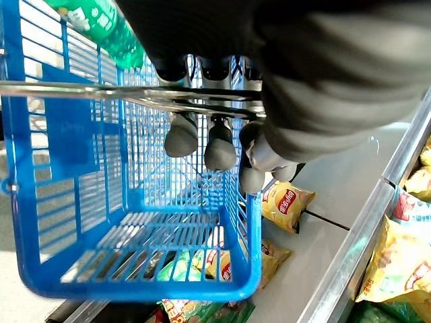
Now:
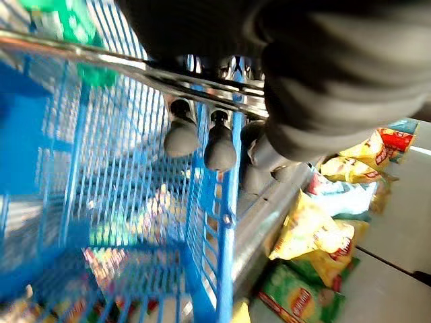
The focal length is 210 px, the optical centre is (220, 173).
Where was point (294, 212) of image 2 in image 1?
[383, 246]
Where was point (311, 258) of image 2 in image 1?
[410, 300]
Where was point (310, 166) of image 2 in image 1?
[393, 185]
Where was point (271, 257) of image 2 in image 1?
[358, 300]
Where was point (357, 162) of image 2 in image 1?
out of view
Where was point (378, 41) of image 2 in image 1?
on the gripper
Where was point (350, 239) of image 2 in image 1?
out of view
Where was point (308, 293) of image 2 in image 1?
out of view
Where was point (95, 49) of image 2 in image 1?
moved
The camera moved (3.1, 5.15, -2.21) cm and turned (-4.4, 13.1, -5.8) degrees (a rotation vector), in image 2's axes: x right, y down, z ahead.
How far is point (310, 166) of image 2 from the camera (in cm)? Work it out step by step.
In image 1: (393, 185)
Lens distortion: small
Corrected for the turn = (393, 185) rotated by (4.4, -13.1, 5.8) degrees = (323, 181)
Shift in y = 181 - 166 = 15 px
Pixels from centre = 181 - 173 = 8 px
Depth = (focal length * move down - pixels from centre * move ahead) / shift = (210 * 5.15 - 8 * (-2.21)) / 15 = (1081.5 - (-17.68)) / 15 = 1099.18 / 15 = 73.3 cm
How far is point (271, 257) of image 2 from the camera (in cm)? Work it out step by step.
In image 1: (358, 300)
Lens distortion: small
Corrected for the turn = (358, 300) rotated by (4.4, -13.1, 5.8) degrees = (283, 277)
Shift in y = 277 - 257 = 20 px
Pixels from centre = 277 - 173 = 104 px
Depth = (focal length * move down - pixels from centre * move ahead) / shift = (210 * 5.15 - 104 * (-2.21)) / 20 = (1081.5 - (-229.84)) / 20 = 1311.34 / 20 = 65.6 cm
